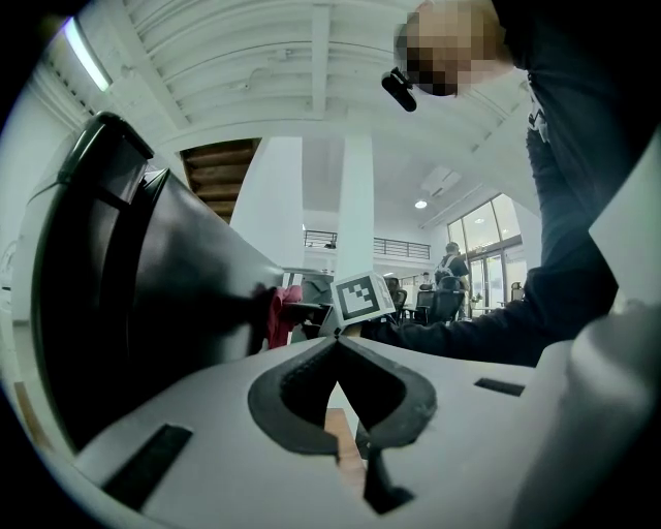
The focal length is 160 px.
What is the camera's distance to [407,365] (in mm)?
66

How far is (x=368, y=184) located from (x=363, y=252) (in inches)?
19.42

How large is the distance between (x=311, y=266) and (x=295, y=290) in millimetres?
6569

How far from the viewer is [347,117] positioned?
1.171 m

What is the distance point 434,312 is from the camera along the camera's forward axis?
1.542 m

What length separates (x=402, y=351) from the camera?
0.267 feet

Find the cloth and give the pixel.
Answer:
(276, 313)

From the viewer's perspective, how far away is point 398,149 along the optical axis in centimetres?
140.3

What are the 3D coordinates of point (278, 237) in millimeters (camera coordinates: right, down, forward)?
(-816, -337, 2185)

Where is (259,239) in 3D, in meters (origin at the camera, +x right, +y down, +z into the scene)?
(-0.787, -0.222, 1.546)

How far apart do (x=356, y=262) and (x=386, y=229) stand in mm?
6103

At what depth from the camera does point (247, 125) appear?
1156 mm

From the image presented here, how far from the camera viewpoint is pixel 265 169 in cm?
140.2

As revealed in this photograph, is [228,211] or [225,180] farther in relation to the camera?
[228,211]

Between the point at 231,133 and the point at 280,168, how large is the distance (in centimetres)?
73.4

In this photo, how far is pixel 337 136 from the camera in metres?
1.337

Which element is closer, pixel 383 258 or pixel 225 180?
pixel 225 180
